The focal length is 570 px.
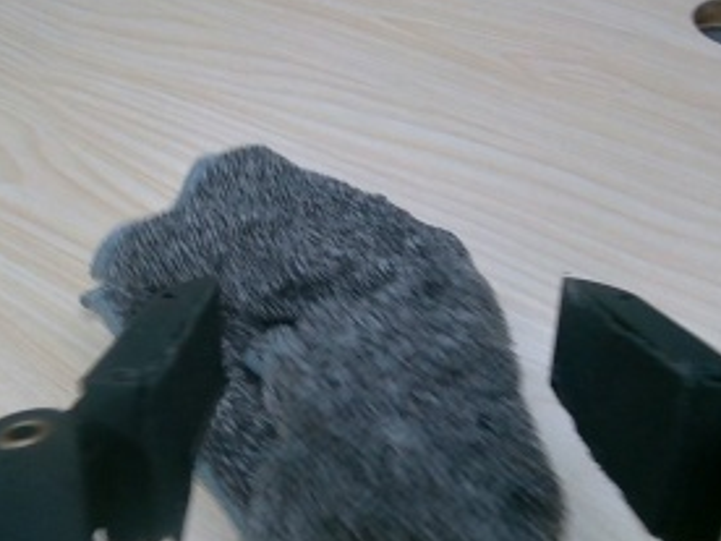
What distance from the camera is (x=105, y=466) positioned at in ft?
0.218

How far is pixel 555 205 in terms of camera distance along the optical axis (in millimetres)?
239

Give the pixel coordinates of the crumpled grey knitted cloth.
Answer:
(348, 398)

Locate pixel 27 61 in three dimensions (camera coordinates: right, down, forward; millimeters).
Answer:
(-188, -118, 312)

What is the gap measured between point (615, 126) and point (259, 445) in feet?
0.700

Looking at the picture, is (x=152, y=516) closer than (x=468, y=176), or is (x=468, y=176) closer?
(x=152, y=516)

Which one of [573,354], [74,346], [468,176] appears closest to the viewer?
[573,354]

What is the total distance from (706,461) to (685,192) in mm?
202

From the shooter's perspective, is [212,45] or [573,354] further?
[212,45]

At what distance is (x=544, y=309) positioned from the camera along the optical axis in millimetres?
210

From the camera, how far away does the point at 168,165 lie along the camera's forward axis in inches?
10.19

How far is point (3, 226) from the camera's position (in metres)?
0.242

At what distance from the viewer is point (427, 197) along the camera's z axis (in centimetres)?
24.4

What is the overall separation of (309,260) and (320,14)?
21.3 cm

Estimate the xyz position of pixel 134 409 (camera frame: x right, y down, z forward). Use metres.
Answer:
(-0.027, 0.016, 0.065)

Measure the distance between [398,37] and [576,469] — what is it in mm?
235

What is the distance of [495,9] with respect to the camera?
0.324 m

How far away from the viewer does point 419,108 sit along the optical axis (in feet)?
0.906
